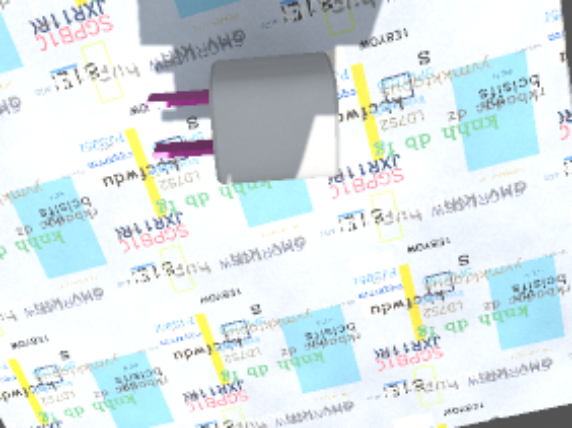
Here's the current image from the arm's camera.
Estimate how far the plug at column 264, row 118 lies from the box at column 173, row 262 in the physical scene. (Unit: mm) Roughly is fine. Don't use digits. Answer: Sixty-five millimetres.
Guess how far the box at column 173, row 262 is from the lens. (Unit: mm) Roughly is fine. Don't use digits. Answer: Two hundred twenty millimetres.
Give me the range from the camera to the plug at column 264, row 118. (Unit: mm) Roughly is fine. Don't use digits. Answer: One hundred seventy-two millimetres.
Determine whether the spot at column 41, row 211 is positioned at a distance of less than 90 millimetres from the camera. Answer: No.
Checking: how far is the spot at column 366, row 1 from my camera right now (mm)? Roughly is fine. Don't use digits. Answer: One hundred ninety millimetres.
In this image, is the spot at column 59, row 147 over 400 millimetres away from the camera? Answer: No.
